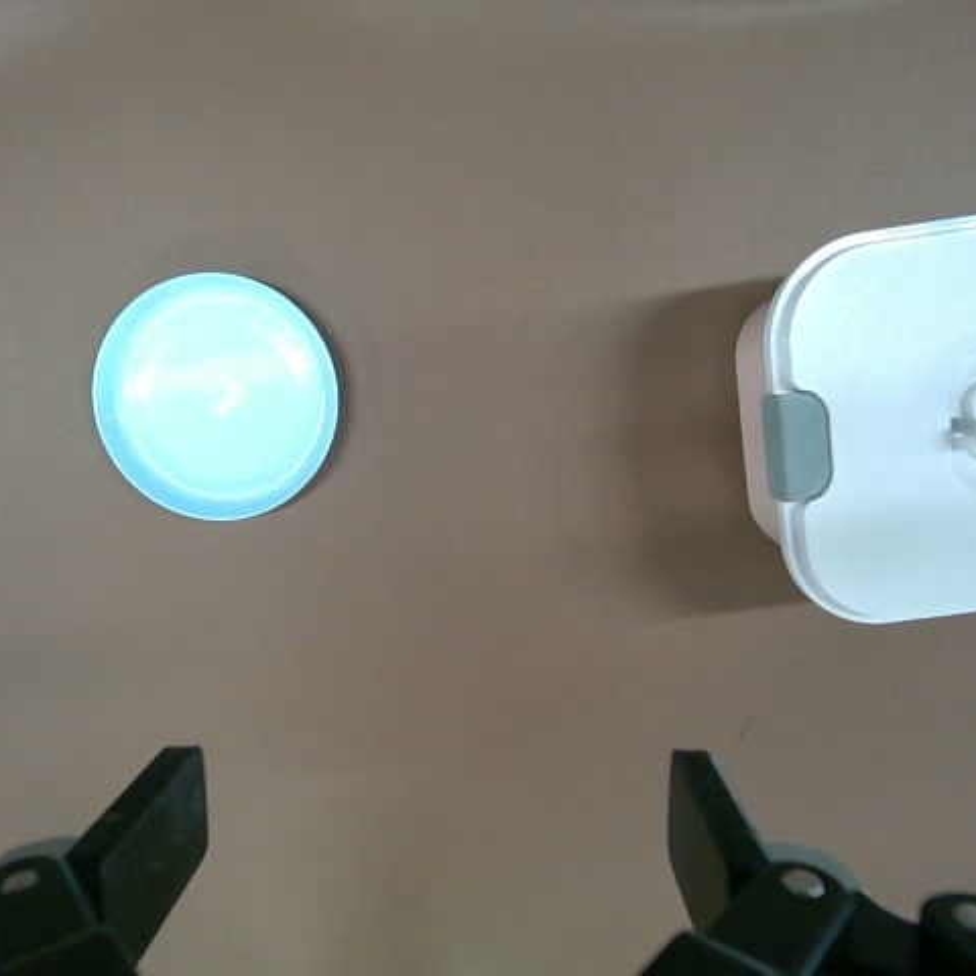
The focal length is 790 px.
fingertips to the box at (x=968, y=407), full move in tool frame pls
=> 29.8 centimetres right, then 8.8 centimetres up, then 31.3 centimetres forward.
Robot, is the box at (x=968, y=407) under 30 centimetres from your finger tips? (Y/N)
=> N.
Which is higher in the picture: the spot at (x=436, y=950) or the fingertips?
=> The fingertips.
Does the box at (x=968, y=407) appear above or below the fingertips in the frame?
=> Above.
